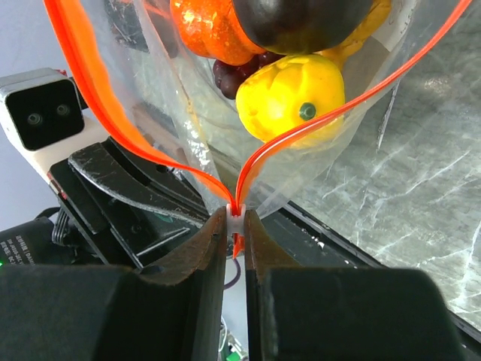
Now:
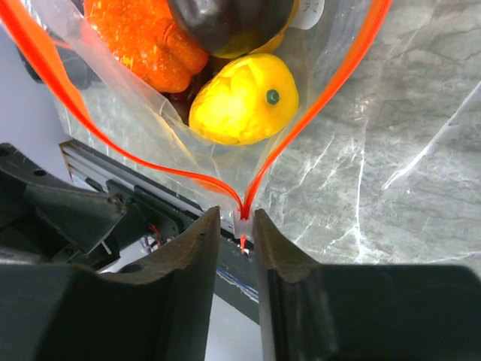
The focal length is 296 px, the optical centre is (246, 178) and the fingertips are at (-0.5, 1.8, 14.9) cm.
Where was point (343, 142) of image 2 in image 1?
[480, 160]
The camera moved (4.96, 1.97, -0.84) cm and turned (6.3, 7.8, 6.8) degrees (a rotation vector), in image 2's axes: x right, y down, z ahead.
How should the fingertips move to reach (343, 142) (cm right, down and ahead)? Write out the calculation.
Same point in image 1: (480, 160)
Lens distortion: small
With the camera's turn undone = (480, 160) rotated by (-6.3, -7.8, -6.8) degrees = (418, 170)
Parallax in x = 418 - 343 = 75 px
Pixels from centre = 418 - 246 = 172 px
Depth = (focal length × move right - pixels from centre × move ahead) / parallax = (296 × 4.96 - 172 × (-0.84)) / 75 = (1468.16 - (-144.48)) / 75 = 1612.64 / 75 = 21.5 cm
Right of the camera = (x - centre x) × depth / focal length = (343 - 246) × 21.5 / 296 = 7.0 cm
Down from the camera = (y - centre y) × depth / focal length = (142 - 178) × 21.5 / 296 = -2.6 cm
Offset = (right, down, depth) - fingertips = (7.0, -2.6, 21.5) - (-0.5, 1.8, 14.9) = (7.5, -4.4, 6.6) cm
Is that point where the fingertips would close? no
